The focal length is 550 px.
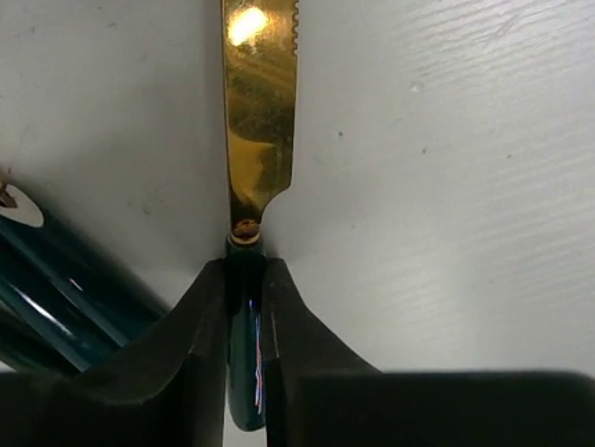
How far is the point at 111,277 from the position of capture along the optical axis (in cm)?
14.5

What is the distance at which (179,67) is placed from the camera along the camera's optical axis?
114 mm

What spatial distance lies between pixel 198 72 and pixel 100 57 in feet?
0.068

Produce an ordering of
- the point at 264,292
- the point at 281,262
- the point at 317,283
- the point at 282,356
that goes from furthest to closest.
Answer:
the point at 317,283 > the point at 281,262 > the point at 264,292 > the point at 282,356

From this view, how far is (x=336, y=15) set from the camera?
110mm

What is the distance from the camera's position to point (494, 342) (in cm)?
17.9

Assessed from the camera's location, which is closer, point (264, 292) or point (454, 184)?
point (264, 292)

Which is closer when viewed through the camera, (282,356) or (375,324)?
(282,356)

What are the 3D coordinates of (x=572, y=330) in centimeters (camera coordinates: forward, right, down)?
(17.8, 8.6, 3.3)

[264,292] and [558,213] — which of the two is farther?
[558,213]

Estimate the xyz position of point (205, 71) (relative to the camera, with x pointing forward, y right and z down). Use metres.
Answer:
(0.115, -0.020, -0.033)

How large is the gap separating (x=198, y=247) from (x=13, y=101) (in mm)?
57

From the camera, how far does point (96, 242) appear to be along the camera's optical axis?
0.467 feet

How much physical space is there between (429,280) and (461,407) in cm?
12.9

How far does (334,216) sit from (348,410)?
4.33 inches

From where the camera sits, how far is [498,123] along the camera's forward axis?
0.422 feet

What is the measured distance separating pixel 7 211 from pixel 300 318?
0.079 meters

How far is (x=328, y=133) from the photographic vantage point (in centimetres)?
12.7

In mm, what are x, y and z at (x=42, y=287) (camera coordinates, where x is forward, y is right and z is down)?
(141, -67, 17)

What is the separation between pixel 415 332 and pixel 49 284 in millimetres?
109

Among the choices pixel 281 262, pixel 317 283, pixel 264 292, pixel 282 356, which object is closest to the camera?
pixel 282 356

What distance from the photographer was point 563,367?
19.0 centimetres

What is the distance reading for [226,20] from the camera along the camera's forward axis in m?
0.102
